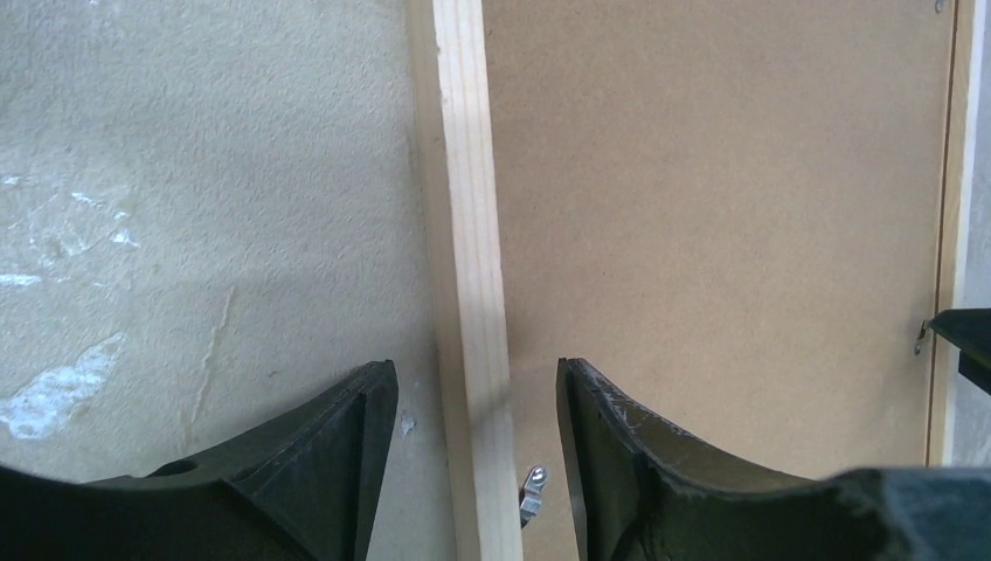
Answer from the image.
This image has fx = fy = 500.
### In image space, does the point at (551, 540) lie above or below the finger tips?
below

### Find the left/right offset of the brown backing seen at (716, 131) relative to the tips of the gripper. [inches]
3.9 inches to the right

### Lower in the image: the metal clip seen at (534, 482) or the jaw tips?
the metal clip seen at (534, 482)

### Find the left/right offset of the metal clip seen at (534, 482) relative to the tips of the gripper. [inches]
0.8 inches to the right

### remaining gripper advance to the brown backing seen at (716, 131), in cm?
10.9 centimetres

